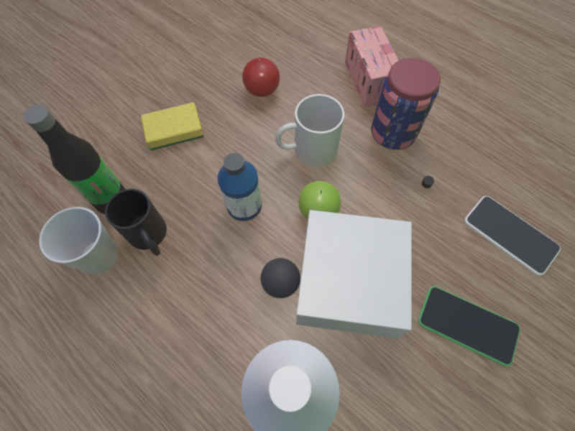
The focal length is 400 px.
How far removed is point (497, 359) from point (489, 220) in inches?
8.89

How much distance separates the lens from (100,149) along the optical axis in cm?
74.9

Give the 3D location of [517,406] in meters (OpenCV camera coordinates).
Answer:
(0.324, 0.269, 0.557)

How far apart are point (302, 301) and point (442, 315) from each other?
22.6 cm

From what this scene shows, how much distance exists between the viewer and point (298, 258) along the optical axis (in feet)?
2.142

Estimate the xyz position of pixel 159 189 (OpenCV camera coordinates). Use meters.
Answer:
(-0.229, -0.047, 0.711)

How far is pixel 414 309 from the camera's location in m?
0.616

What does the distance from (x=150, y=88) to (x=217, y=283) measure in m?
0.442

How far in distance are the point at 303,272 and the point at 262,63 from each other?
0.416 m

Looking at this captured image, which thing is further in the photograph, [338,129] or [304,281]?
[338,129]

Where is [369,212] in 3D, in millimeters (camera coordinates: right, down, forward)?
(143, -6, 688)

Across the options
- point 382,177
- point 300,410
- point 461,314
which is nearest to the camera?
point 300,410

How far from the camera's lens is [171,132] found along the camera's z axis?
2.396 ft

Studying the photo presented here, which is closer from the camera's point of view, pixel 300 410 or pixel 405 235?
pixel 300 410

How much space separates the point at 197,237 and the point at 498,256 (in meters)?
0.501

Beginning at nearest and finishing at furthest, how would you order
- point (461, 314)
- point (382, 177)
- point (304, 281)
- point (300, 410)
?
point (300, 410) < point (304, 281) < point (461, 314) < point (382, 177)

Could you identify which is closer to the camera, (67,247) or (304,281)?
(304,281)

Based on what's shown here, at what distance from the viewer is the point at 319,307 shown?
542 millimetres

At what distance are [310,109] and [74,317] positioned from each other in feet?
1.687

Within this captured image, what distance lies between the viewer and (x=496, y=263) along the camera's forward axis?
64.7cm

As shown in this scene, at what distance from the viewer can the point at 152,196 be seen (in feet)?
2.313

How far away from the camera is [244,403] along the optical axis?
0.348 metres

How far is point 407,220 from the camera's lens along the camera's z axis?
68.1cm
